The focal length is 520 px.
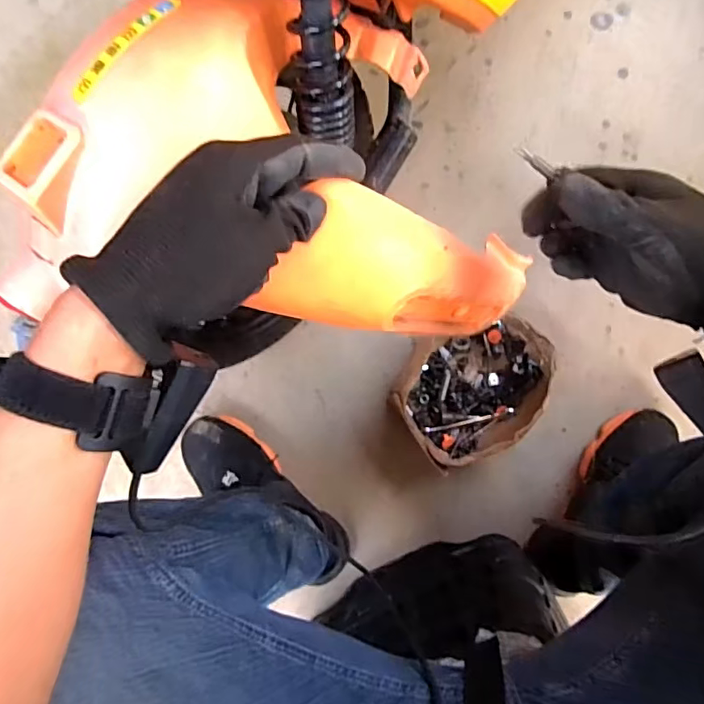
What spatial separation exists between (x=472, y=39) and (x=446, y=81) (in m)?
0.09

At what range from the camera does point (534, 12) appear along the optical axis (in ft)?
2.62

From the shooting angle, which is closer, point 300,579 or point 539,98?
point 300,579

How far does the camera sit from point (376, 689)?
371 millimetres

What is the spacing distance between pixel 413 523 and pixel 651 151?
2.148ft

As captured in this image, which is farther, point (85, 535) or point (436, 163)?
point (436, 163)

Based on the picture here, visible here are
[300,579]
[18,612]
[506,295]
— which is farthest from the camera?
[300,579]

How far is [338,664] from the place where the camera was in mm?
372

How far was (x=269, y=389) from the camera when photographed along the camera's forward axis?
749 mm

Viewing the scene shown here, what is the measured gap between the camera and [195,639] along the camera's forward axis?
320 mm

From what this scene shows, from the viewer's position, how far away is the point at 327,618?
669mm

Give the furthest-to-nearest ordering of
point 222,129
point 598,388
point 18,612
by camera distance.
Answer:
point 598,388, point 222,129, point 18,612

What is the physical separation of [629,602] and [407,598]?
0.917 ft

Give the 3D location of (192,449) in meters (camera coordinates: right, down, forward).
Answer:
(-0.205, 0.125, 0.682)

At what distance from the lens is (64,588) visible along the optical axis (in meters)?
0.24

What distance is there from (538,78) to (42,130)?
27.74 inches

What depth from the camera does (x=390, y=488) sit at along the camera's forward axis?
73.0 centimetres

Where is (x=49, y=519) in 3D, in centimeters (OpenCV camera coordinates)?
(-12.8, 7.1, 22.7)

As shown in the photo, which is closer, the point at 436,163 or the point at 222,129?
the point at 222,129

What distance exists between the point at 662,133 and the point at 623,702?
2.500 feet

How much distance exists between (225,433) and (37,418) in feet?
1.56

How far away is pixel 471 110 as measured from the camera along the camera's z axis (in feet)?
2.57

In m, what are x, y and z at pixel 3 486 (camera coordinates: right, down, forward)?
(-0.138, 0.053, 0.213)
